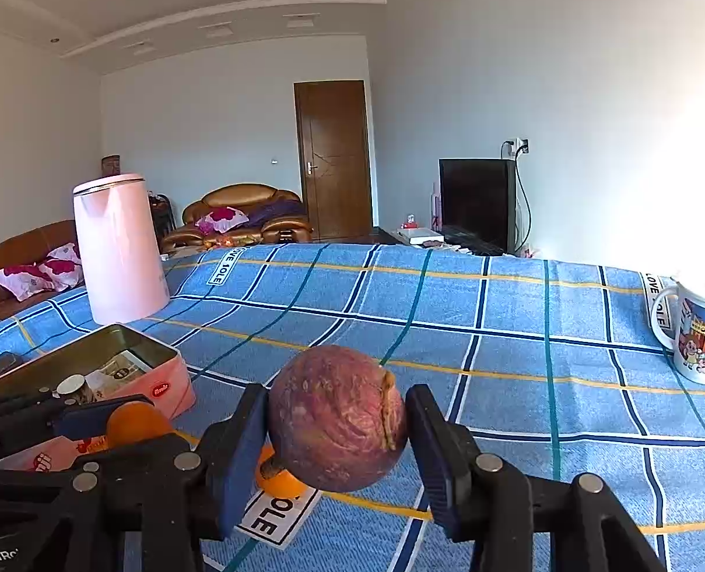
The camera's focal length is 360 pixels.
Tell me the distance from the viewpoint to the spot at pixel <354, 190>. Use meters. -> about 4.537 m
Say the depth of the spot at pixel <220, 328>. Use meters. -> about 0.415 m
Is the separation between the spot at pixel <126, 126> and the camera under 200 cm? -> no
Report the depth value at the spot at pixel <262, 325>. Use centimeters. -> about 41.9 cm
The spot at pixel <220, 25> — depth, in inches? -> about 119.0 in
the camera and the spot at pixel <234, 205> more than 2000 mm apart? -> yes
